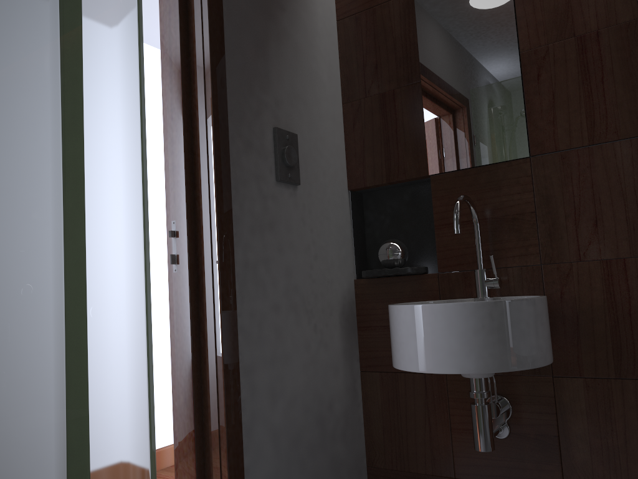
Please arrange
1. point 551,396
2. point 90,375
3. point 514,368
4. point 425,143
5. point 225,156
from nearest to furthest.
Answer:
point 90,375, point 514,368, point 225,156, point 551,396, point 425,143

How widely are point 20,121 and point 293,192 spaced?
1.45 meters

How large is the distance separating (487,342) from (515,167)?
0.61m

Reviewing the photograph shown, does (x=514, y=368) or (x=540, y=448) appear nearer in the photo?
(x=514, y=368)

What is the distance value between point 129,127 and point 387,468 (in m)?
1.77

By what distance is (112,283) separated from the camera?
0.28 meters

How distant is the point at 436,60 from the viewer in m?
1.80

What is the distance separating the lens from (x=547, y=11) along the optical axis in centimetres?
162

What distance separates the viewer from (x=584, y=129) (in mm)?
1547

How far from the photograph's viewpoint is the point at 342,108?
2.01 meters

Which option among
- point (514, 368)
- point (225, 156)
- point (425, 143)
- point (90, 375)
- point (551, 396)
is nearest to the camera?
point (90, 375)

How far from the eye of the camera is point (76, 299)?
27 cm

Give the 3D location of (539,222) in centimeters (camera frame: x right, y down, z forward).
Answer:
(64, -5, 160)

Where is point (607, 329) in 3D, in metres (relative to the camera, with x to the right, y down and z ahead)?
(0.78, 0.24, 1.49)

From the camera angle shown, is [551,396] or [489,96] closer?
[551,396]

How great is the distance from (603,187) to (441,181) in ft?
1.54

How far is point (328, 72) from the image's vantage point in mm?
1955

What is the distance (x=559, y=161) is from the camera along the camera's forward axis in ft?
5.18

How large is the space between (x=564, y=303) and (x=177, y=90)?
1215mm

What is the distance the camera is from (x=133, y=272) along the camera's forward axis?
0.97ft

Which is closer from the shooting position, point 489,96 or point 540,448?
point 540,448

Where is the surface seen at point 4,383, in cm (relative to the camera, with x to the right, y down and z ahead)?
(-13, 6, 24)

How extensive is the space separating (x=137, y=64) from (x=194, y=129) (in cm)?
120
